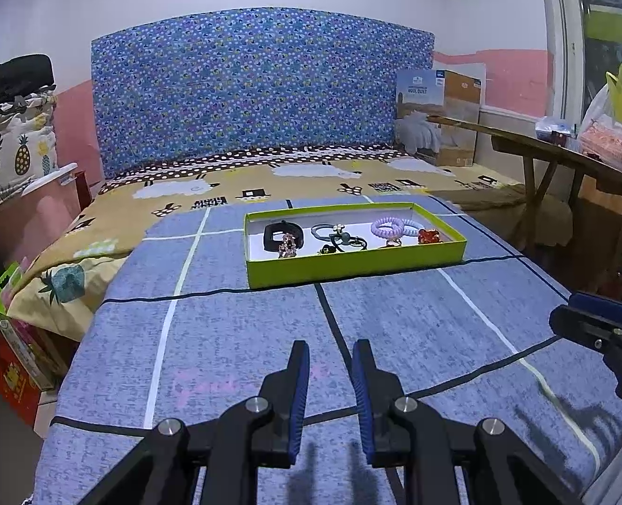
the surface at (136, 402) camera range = 0.17 meters
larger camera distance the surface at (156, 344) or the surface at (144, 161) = the surface at (144, 161)
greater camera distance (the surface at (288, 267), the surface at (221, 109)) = the surface at (221, 109)
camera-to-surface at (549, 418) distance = 0.14 meters
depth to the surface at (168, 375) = 0.20 meters
